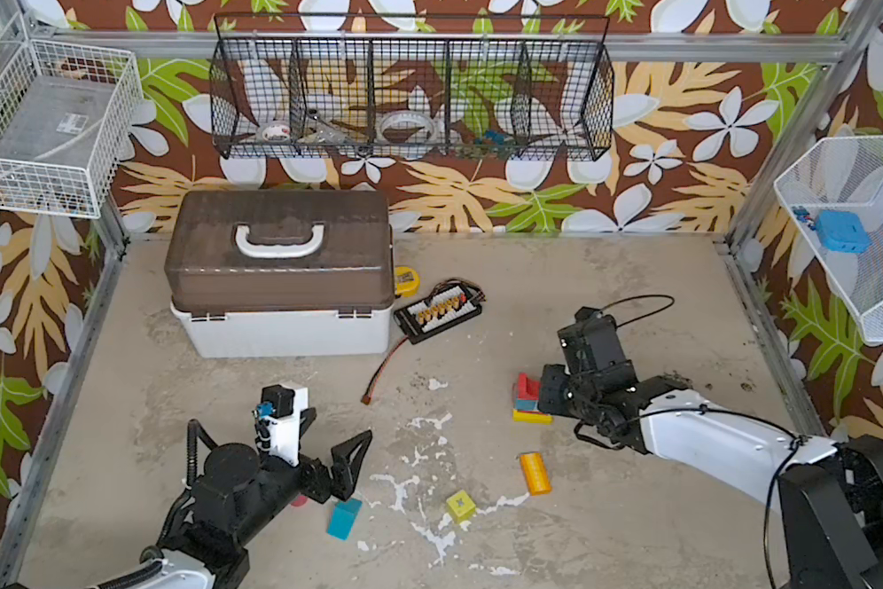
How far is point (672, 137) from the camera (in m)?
1.10
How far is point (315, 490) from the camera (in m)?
0.76
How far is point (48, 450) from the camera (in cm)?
100.5
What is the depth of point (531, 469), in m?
0.93
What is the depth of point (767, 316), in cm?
117.7
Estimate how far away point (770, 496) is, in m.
0.48
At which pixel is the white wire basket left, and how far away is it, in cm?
(44, 125), 87.3 cm
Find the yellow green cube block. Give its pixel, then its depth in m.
(460, 505), 0.876 m
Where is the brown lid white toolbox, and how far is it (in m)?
(286, 275), 0.891 m
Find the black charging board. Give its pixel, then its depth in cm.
(452, 302), 111.0 cm
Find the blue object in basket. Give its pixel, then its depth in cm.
(842, 231), 87.6 cm
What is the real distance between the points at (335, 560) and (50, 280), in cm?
63.3
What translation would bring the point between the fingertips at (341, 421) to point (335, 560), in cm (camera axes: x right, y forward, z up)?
-1.0, 2.3, -18.8
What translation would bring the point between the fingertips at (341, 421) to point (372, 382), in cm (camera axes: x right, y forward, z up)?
3.4, 18.5, 2.8
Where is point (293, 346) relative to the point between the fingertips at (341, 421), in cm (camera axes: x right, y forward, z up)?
-9.1, 18.7, 8.5
